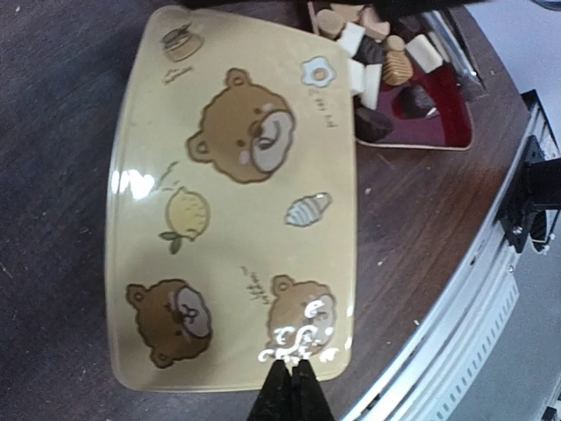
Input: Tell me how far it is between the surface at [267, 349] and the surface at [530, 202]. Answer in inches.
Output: approx. 14.8 inches
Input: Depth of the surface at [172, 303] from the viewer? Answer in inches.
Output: approx. 4.5 inches
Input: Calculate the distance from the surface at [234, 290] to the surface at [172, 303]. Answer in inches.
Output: approx. 1.1 inches
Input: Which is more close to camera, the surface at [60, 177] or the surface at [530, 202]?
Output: the surface at [60, 177]
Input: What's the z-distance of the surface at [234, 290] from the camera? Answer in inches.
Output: approx. 4.9 inches
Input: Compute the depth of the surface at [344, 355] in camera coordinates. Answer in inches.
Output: approx. 5.3 inches
